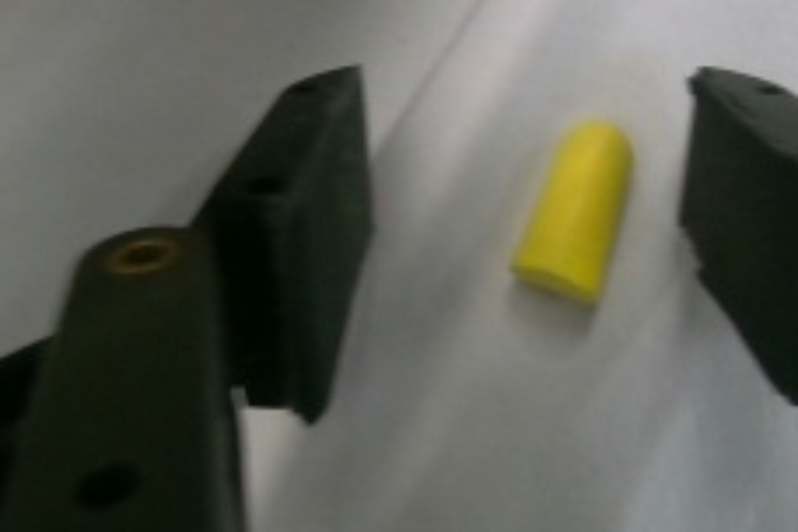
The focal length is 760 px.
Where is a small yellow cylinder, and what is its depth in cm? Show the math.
Pixel: (561, 260)
Endpoints: (552, 287), (606, 125)
Span in the image = √((606 - 552)² + (287 - 125)²) = 171 px
Actual span ≈ 2.4 cm
Distance from the camera = focal length · actual span / span in the image = 760 · 2.4 / 171 = 10.7 cm
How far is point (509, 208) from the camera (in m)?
0.11
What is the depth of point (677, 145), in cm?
11.1
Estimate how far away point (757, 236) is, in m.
0.08
